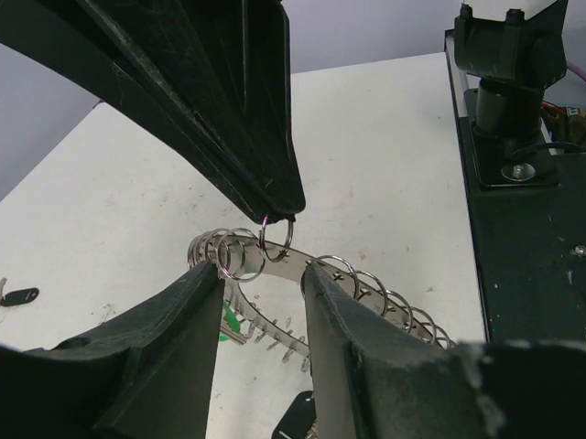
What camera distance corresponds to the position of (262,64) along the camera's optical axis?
142 mm

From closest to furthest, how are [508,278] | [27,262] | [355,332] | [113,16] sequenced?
[355,332] < [113,16] < [508,278] < [27,262]

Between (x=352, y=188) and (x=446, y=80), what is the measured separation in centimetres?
26.2

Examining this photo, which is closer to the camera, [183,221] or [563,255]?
[563,255]

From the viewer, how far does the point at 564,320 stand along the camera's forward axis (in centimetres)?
30.0

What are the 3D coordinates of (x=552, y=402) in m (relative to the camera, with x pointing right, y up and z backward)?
(0.020, -0.014, -0.031)

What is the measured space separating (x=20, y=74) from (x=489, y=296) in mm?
831

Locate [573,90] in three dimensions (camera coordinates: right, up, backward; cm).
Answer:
(34.6, 16.0, -50.4)

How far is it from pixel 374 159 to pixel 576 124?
0.733ft

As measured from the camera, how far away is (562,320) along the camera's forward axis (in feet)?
0.98

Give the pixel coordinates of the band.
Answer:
(260,271)

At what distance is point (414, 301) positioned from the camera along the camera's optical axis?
339 mm

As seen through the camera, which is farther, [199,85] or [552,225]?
[552,225]

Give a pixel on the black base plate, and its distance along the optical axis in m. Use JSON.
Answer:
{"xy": [547, 238], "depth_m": 0.355}

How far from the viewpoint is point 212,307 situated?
0.13 meters

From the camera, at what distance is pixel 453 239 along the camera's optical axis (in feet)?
1.24

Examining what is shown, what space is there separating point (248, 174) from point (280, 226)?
0.31 metres

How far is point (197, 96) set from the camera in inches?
4.56

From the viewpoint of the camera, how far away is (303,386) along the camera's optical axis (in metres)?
0.30
